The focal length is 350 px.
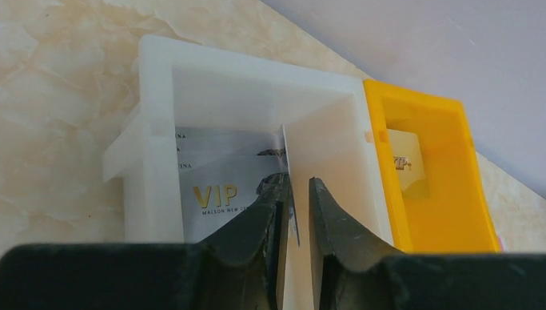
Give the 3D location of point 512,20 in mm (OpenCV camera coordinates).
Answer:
(188, -105, 253)

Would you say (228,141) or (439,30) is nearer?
(228,141)

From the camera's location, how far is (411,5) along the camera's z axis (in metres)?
0.258

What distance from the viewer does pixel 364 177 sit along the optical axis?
0.590 ft

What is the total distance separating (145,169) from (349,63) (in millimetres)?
244

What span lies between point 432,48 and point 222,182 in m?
0.223

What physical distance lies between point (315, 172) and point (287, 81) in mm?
68

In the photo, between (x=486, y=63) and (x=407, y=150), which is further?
(x=486, y=63)

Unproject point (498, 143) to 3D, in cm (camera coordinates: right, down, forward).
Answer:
(28.5, -1.4, 41.6)

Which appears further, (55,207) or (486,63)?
(486,63)

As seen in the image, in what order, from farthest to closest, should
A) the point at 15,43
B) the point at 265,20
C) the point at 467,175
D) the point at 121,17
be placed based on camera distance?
the point at 265,20 → the point at 467,175 → the point at 121,17 → the point at 15,43

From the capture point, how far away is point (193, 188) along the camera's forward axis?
194 mm

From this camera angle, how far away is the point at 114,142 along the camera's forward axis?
17.6 cm

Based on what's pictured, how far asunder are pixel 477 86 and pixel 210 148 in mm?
280

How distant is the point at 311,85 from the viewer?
173 millimetres

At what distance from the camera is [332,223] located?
92 millimetres

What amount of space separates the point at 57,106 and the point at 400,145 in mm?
220

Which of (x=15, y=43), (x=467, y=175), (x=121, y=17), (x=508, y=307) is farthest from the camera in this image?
(x=467, y=175)

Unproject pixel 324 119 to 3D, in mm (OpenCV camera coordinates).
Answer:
(31, -21, 204)

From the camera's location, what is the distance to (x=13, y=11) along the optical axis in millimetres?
176

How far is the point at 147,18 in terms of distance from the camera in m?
0.214

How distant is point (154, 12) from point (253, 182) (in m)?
0.123

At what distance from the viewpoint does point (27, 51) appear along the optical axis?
0.175 m
